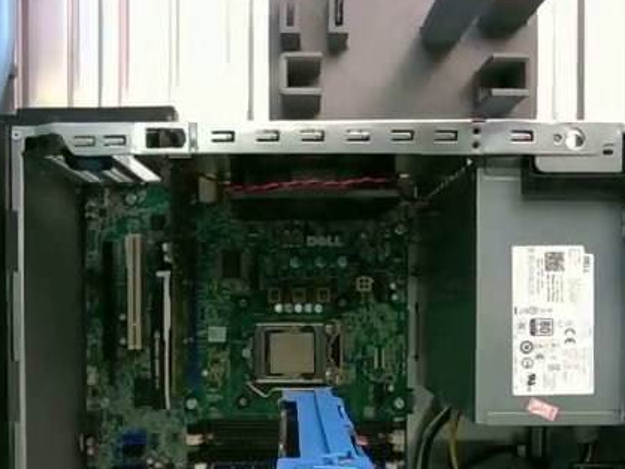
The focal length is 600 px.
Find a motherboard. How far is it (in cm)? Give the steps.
Location: (219, 309)
Opposite edges: (88, 342), (408, 344)
Size in the image = √((408 - 88)² + (344 - 342)²) = 320 px
Real size ≈ 24.1 cm
Distance = focal length × real size / size in the image = 600 × 24.1 / 320 = 45.2 cm
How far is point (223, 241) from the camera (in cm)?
44.7
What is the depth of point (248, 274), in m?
0.447
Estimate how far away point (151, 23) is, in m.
0.456
